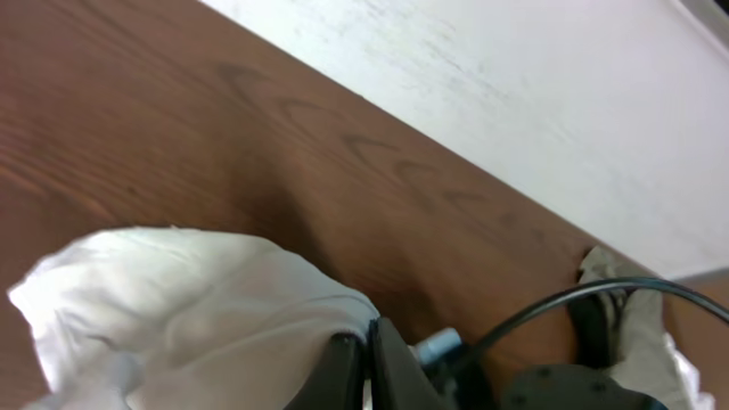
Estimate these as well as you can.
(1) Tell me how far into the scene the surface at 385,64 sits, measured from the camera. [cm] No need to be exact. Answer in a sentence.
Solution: It's 57 centimetres away.
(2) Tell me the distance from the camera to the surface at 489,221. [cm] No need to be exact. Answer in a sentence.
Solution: The camera is 66 centimetres from the surface at 489,221.
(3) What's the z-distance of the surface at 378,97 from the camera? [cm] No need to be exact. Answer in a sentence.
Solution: I'd estimate 62 centimetres.
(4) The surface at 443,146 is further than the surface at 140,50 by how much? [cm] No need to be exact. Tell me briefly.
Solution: Roughly 23 centimetres farther from the camera.
